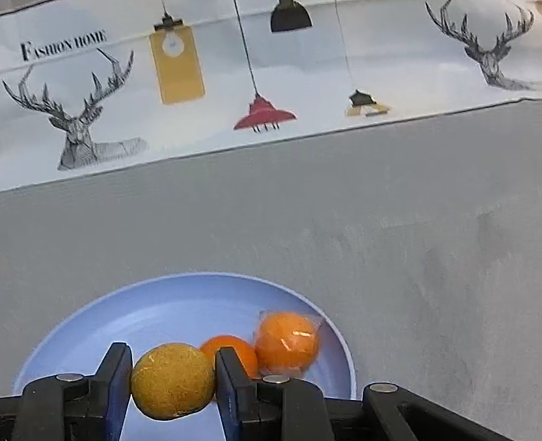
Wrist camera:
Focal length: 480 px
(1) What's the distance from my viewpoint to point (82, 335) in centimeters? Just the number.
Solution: 30.9
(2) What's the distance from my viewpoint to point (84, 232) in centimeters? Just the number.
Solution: 45.5
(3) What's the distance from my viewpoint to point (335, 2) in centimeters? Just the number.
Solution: 63.3
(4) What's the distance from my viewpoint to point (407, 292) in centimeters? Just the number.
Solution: 33.5
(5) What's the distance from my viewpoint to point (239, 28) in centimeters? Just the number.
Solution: 64.2
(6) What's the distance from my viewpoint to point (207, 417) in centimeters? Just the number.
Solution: 26.1
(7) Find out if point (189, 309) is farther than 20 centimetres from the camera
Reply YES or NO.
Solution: YES
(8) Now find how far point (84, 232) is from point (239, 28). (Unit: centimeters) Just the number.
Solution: 36.5
